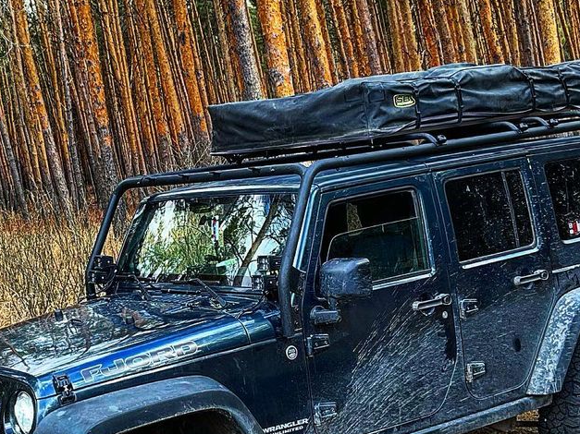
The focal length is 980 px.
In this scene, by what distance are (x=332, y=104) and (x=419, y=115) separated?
488 mm

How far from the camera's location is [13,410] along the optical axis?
4.25 metres

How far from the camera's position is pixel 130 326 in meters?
4.79

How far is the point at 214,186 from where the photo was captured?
18.4ft

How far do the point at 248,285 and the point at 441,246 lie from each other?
3.70ft

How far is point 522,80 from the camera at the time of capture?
604cm

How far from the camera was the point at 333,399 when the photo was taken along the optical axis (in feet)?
16.0

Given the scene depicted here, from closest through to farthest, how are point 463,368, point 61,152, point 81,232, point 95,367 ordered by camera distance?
point 95,367
point 463,368
point 81,232
point 61,152

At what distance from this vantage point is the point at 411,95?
215 inches

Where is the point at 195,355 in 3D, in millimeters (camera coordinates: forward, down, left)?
(4501, 648, 439)

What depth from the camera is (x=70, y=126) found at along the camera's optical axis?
24.6 meters

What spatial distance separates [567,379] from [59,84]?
3018cm

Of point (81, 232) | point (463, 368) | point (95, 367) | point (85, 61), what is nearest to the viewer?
point (95, 367)

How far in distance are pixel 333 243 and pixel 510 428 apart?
275cm

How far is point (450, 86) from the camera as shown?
5.64 metres

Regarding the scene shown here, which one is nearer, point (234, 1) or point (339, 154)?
point (339, 154)

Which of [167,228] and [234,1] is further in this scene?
[234,1]

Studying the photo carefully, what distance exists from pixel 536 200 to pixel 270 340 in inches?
81.5

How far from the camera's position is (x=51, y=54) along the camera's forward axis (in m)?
32.2

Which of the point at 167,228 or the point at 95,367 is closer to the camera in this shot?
the point at 95,367

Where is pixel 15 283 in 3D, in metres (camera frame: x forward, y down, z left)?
(10.44, 0.71, 2.98)

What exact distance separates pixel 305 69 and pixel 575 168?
969 inches

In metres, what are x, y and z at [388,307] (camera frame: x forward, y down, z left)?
(5.11, 0.47, -0.51)
